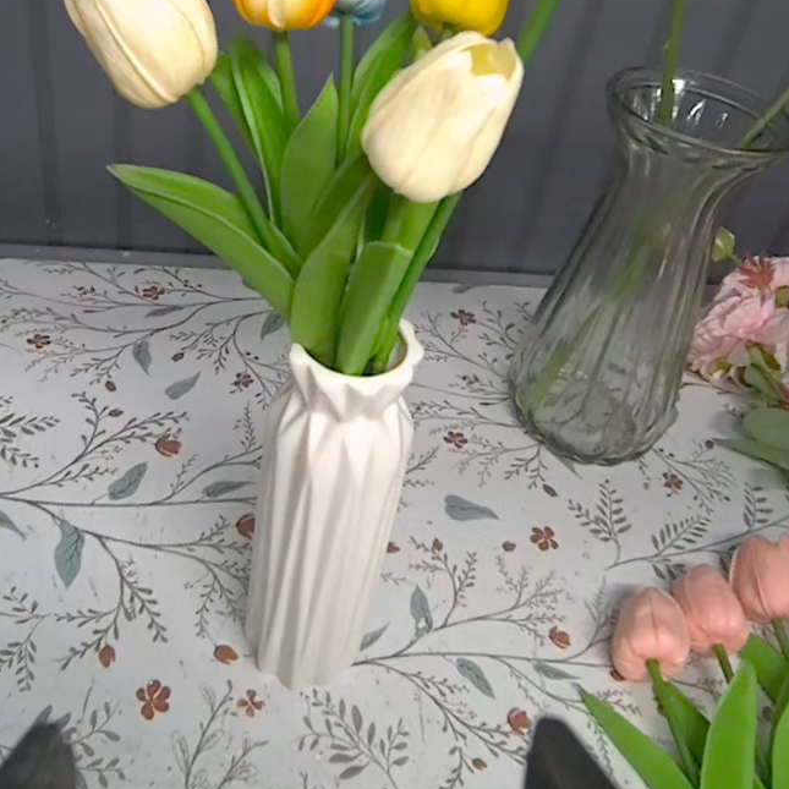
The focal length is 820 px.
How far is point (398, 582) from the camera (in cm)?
44.5
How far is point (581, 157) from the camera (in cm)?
65.1
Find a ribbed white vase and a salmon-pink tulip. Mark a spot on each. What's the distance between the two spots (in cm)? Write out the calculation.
Ribbed white vase: at (344, 425), depth ≈ 30.6 cm
Salmon-pink tulip: at (653, 634), depth ≈ 40.3 cm
Difference in the image plane ≈ 19.3 cm
Depth difference = 40.3 − 30.6 = 9.7 cm
Straight-line distance = √(difference in the image plane² + depth difference²) = √(19.3² + 9.7²) = 21.6 cm
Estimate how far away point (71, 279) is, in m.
0.616
